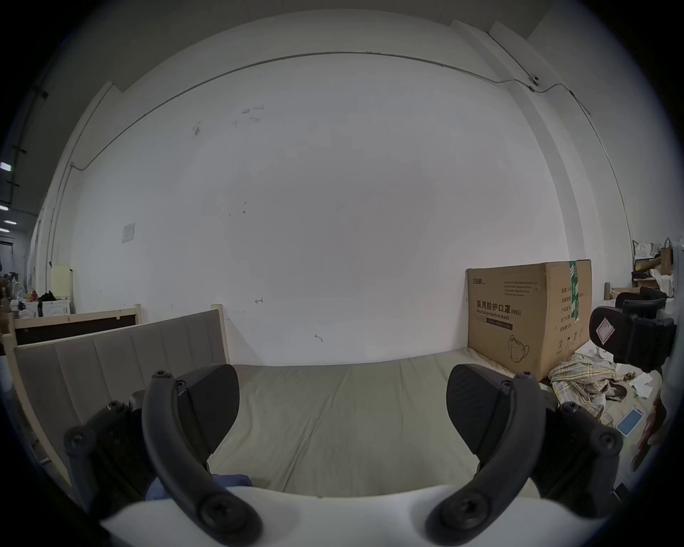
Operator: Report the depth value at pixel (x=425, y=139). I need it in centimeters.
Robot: 112.8 cm
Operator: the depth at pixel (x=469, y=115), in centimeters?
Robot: 111.4 cm
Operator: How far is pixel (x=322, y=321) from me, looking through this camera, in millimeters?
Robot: 1100 mm
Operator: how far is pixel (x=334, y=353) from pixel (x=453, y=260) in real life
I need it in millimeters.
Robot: 901 mm
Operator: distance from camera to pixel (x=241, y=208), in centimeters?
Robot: 111.4 cm
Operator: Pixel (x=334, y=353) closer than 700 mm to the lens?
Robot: No
